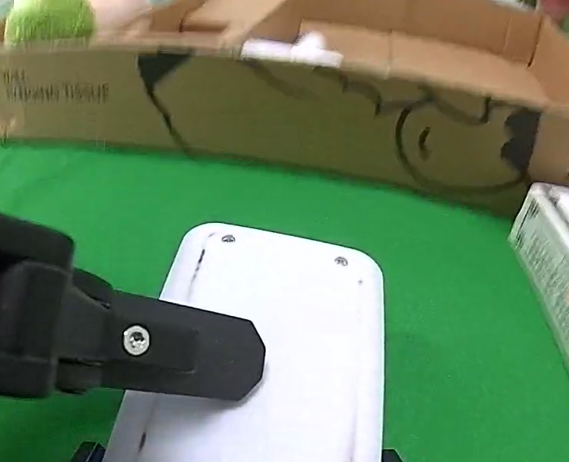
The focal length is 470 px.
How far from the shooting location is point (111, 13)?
0.254 meters

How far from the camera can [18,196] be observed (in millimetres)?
216

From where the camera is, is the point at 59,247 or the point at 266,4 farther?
the point at 266,4

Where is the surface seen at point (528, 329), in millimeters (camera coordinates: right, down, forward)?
(100, 35, 171)

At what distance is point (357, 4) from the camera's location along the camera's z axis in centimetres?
46.7

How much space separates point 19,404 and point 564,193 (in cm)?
23.8

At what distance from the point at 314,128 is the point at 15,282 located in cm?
18.9

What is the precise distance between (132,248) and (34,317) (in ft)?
0.444

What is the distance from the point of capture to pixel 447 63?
0.413 metres

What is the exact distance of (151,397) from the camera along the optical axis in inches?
4.05

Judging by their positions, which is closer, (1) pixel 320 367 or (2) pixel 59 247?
(2) pixel 59 247

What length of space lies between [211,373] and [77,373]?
0.110 ft

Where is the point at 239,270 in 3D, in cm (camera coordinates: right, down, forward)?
(-1.3, 1.1, 13.6)

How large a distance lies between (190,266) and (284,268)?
1.09 inches

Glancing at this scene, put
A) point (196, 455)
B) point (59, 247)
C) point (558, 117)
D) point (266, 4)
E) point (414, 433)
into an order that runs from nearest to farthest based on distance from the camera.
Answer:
point (59, 247) → point (196, 455) → point (414, 433) → point (558, 117) → point (266, 4)

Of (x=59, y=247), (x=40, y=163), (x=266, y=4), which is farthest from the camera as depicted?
(x=266, y=4)

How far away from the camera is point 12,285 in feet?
0.179

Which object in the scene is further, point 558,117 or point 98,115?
point 98,115

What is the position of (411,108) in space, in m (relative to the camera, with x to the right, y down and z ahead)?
(0.059, -0.058, 0.210)

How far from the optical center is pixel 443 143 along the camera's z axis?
0.218m

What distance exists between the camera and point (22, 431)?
120mm

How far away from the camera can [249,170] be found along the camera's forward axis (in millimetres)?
241

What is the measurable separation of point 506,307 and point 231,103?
15.7 cm
